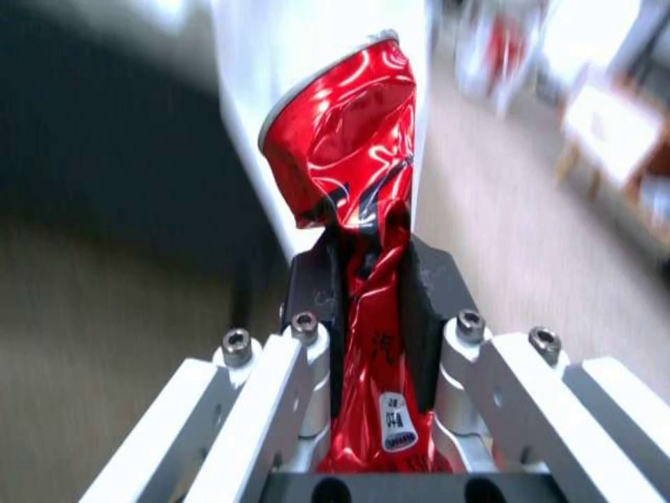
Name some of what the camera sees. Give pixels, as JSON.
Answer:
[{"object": "crushed can", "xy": [348, 183]}]

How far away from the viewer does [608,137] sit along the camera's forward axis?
4.497 ft

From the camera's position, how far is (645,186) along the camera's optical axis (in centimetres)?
123.3

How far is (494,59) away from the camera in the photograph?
191.9 centimetres

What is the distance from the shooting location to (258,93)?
0.221m

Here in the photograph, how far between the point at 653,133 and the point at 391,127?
1601mm

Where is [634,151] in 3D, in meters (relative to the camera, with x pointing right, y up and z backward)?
(1.106, 0.261, -1.268)

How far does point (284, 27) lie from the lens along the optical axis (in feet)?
0.693

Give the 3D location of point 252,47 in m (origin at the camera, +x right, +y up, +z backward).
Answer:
(-0.053, 0.091, -0.209)

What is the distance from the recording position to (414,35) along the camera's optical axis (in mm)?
251

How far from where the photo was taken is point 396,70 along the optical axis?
107mm

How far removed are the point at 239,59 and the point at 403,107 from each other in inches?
5.49

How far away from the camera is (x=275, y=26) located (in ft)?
0.687
